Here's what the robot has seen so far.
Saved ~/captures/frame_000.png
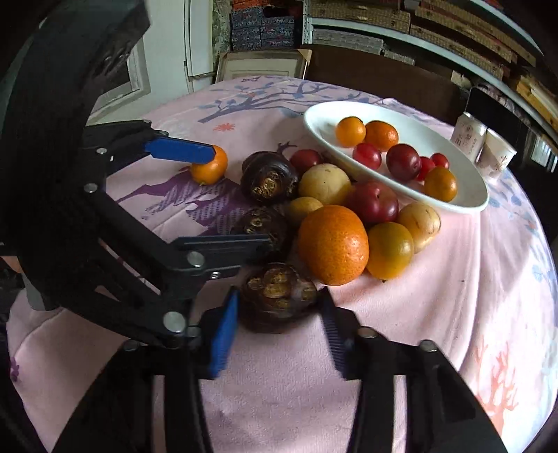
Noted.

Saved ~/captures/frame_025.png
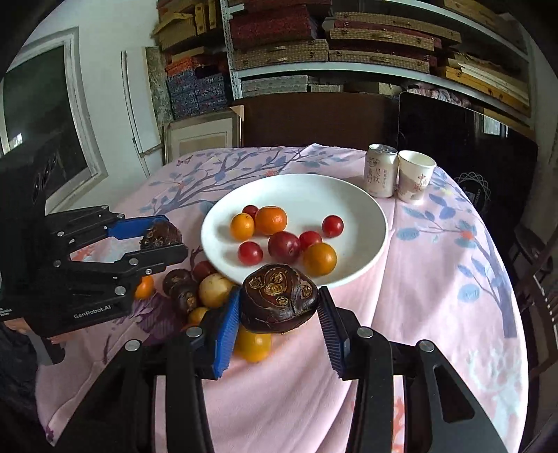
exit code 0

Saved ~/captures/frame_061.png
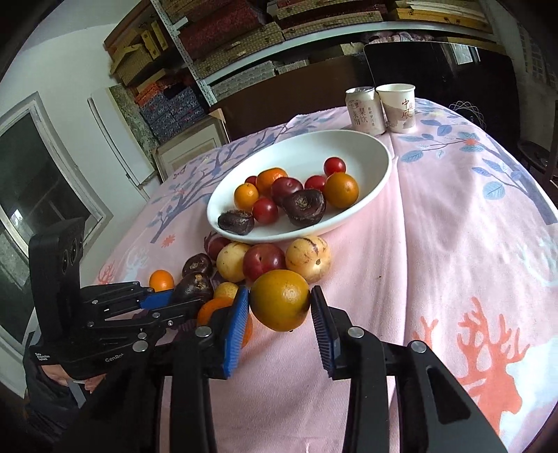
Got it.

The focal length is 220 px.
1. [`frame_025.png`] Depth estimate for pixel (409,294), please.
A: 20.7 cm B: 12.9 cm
A
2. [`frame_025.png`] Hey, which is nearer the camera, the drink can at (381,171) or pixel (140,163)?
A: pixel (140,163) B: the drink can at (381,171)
B
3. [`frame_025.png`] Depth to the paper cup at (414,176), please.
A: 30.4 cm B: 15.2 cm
A
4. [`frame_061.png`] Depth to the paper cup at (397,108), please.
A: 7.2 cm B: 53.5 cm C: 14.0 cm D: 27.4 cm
D
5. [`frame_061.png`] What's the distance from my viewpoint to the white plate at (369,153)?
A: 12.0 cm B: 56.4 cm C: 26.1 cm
C
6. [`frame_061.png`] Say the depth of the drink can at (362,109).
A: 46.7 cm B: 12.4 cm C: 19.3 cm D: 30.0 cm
D
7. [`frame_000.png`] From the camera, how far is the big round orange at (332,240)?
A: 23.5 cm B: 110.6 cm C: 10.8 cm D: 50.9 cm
C
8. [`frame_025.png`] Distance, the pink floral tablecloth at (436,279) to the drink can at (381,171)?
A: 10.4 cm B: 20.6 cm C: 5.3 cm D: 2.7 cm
B
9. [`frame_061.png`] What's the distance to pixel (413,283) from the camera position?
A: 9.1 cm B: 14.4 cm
B
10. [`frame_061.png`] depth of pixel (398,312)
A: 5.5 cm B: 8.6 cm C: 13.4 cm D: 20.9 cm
C
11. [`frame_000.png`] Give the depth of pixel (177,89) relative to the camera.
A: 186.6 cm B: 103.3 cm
B
